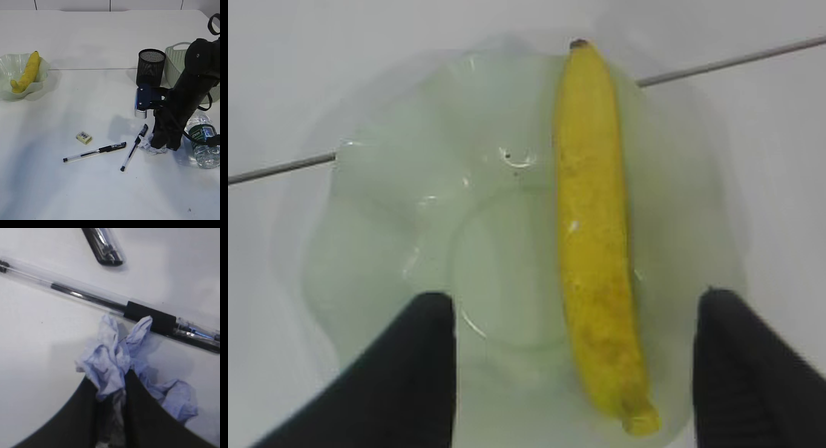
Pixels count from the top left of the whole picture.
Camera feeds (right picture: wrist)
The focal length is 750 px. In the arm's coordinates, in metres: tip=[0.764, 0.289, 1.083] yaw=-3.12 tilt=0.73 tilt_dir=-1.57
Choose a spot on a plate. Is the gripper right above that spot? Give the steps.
Plate: at (376, 266)
Going straight down, the gripper lands at: (558, 406)
Offset right in the image ~ -0.097 m
Offset up in the image ~ 0.068 m
Image right, in the arm's axes = (cos(yaw), sin(yaw)) = (cos(-3.12), sin(-3.12)) = (-1.000, -0.022)
Image up, in the arm's axes = (-sin(yaw), cos(yaw)) = (0.022, -1.000)
Move = offset right * image right + offset up * image up = -0.097 * (-1.000, -0.022) + 0.068 * (0.022, -1.000) = (0.098, -0.066) m
New position = tip + move = (0.764, 0.289) + (0.098, -0.066) = (0.862, 0.223) m
Distance to move = sqrt(0.098**2 + (-0.066)**2) = 0.118 m
Lined up (within 0.02 m)? 0.118 >= 0.02, so no
